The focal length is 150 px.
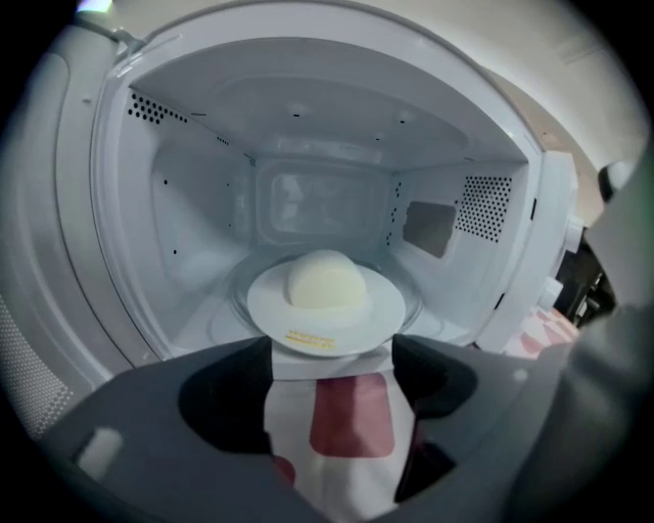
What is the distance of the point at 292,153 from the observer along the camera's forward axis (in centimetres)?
24.0

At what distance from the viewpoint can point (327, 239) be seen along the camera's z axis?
0.332 metres

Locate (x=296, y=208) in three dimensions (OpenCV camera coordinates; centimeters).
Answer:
(-6.6, -10.7, 30.2)

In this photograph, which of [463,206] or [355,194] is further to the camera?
[355,194]

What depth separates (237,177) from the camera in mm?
217

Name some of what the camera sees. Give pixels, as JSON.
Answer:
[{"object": "dish", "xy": [381, 306]}, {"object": "microwave", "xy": [184, 203]}]

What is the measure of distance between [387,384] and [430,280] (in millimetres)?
147

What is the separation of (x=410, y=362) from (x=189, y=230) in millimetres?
220

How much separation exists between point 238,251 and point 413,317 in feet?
0.907

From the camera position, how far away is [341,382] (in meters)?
0.127

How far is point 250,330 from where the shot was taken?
119mm

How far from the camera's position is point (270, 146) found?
0.674ft

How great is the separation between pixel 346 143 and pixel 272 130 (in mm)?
114

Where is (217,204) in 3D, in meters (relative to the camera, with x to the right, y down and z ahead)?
(-0.160, -0.081, 0.184)

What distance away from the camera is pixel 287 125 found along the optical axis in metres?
0.152

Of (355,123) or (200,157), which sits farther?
(355,123)

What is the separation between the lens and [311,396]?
0.112m

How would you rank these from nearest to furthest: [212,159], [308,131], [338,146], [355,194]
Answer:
[212,159]
[308,131]
[338,146]
[355,194]
